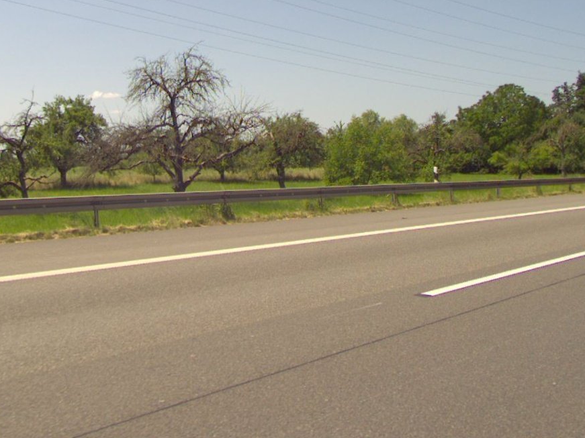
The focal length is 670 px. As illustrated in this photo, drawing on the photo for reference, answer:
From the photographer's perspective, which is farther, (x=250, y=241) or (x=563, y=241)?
(x=563, y=241)

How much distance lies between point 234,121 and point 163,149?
423cm

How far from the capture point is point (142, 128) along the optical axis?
3628cm

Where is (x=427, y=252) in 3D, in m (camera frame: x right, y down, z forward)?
(2.06, 0.48, 11.19)

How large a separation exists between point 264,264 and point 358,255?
1.73m

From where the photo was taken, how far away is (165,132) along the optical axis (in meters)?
38.3

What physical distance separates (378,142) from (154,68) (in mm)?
20243

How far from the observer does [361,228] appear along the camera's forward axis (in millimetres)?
14845

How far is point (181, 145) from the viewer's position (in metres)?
38.4

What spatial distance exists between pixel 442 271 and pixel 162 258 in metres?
3.85

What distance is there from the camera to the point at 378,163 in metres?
51.3

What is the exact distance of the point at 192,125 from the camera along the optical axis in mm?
39492

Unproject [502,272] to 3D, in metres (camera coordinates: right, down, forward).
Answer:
(2.76, 0.67, 9.79)

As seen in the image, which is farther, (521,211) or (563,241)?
(521,211)

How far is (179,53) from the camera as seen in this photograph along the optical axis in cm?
3659

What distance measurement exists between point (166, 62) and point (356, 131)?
19.3 meters

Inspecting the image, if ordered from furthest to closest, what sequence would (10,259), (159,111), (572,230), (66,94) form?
(66,94), (159,111), (572,230), (10,259)

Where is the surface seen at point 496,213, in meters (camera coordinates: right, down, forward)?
(5.36, -0.20, 19.44)

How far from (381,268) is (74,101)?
166ft

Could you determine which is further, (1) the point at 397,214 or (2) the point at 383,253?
(1) the point at 397,214

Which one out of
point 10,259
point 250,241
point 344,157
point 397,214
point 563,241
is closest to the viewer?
point 10,259

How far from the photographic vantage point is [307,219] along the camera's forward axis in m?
17.1

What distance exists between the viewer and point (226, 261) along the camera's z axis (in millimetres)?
9663
